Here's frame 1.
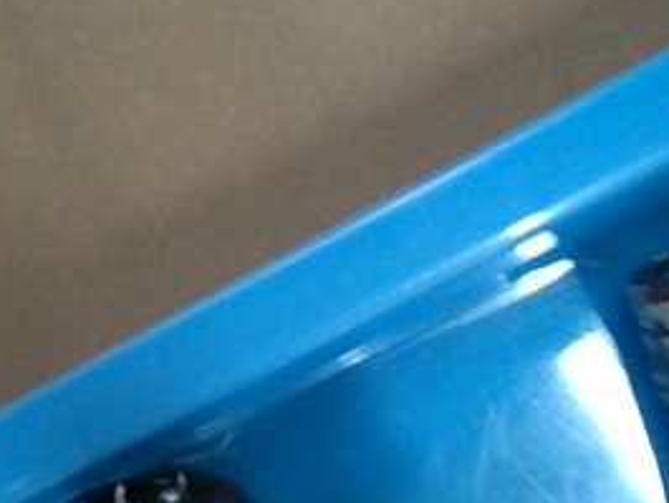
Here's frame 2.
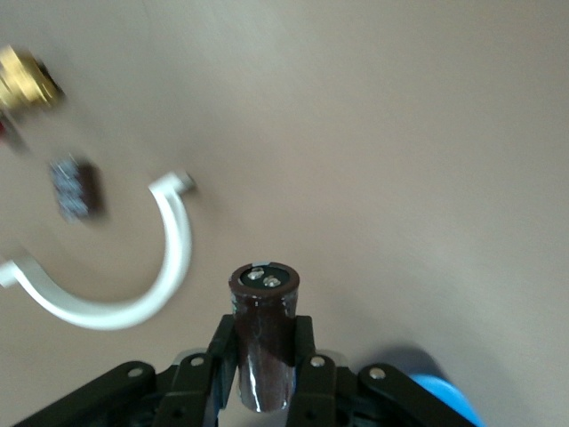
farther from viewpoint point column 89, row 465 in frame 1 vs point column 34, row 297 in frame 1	point column 34, row 297 in frame 1
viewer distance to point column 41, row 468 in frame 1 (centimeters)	13.9
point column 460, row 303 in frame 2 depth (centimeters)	30.3
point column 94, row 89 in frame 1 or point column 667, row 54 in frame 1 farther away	point column 94, row 89 in frame 1
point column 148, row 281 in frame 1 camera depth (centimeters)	16.9
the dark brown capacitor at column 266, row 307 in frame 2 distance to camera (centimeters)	13.9
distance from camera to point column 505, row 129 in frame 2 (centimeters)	27.1
